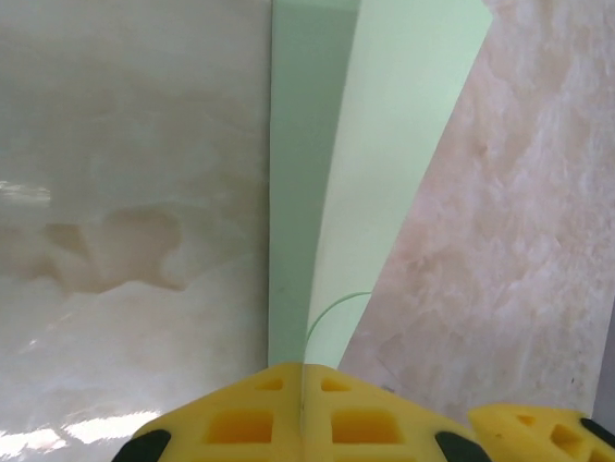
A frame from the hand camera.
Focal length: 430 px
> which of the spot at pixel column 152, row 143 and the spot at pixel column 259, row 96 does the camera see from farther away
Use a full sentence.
Checking the spot at pixel column 152, row 143 against the spot at pixel column 259, row 96, the farther from the camera turns out to be the spot at pixel column 259, row 96.
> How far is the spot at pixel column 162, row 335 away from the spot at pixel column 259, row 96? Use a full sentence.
The distance from the spot at pixel column 162, row 335 to the spot at pixel column 259, row 96 is 90 millimeters.
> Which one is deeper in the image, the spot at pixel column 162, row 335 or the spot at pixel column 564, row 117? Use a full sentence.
Between the spot at pixel column 564, row 117 and the spot at pixel column 162, row 335, the greater distance from the camera belongs to the spot at pixel column 564, row 117.
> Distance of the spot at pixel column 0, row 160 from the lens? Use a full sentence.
The distance from the camera to the spot at pixel column 0, row 160 is 107 millimeters.
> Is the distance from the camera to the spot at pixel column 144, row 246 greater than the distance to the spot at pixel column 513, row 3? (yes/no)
no
